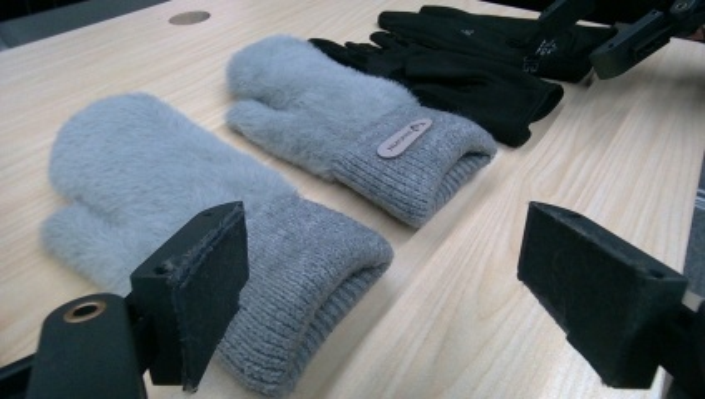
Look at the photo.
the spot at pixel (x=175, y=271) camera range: 6.5 cm
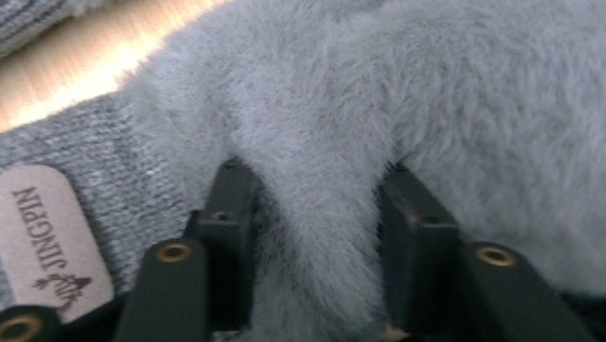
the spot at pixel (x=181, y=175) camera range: 8.9 cm
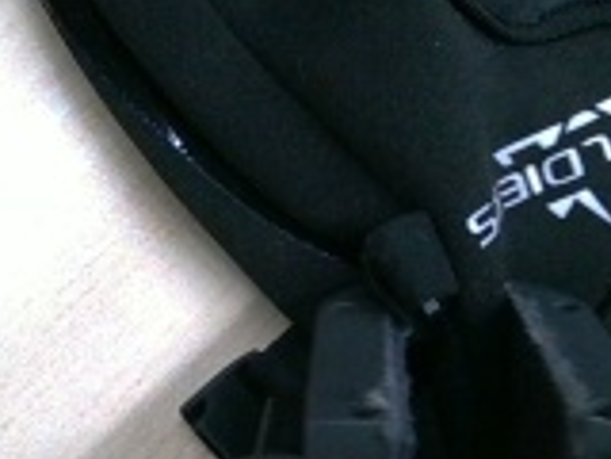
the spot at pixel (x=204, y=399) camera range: 10.4 cm
